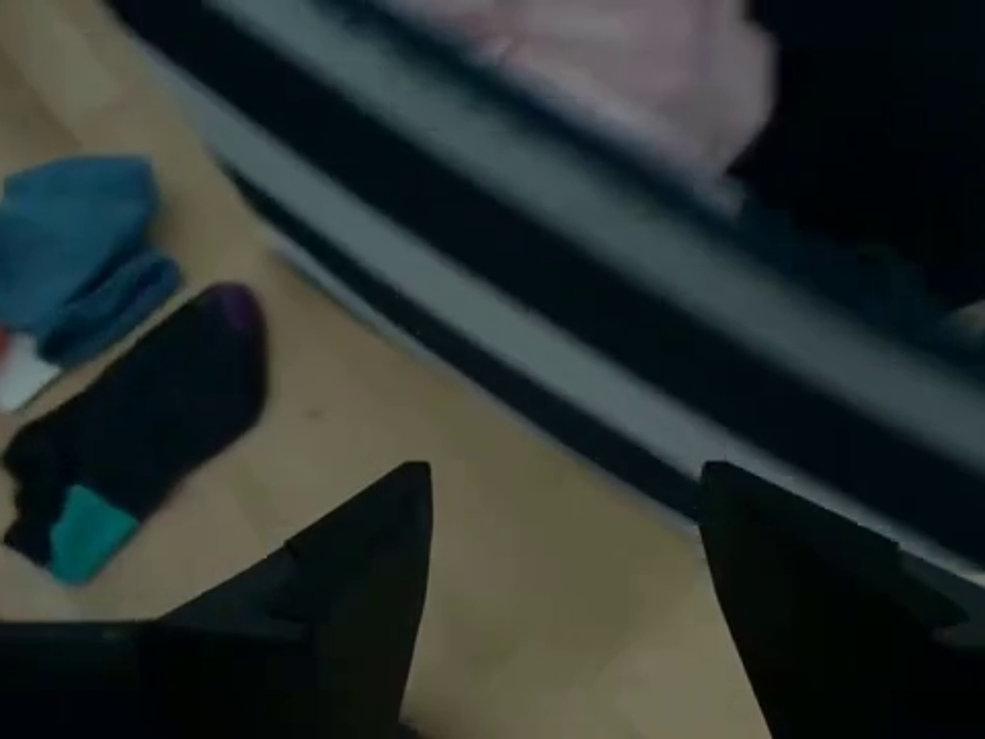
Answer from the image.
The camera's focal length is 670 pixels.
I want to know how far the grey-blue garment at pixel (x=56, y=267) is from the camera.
362 millimetres
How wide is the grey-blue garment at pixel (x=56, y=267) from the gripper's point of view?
113 millimetres
